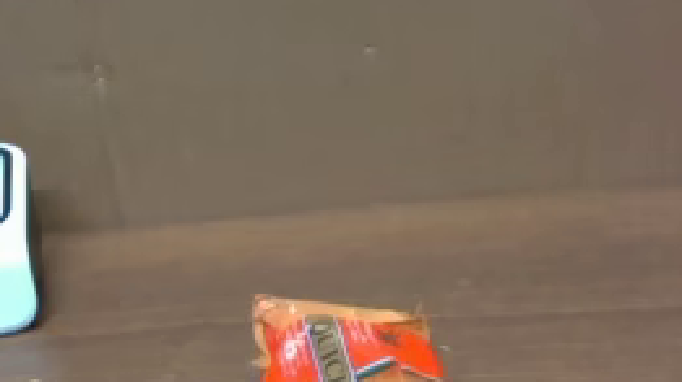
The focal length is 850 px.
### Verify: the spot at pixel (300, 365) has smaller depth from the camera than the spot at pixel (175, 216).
yes

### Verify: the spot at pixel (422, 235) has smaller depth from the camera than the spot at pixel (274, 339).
no

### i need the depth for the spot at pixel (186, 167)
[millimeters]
628

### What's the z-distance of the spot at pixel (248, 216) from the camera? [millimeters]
635

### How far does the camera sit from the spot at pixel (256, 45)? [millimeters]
596

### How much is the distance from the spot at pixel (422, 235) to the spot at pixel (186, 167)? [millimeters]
181

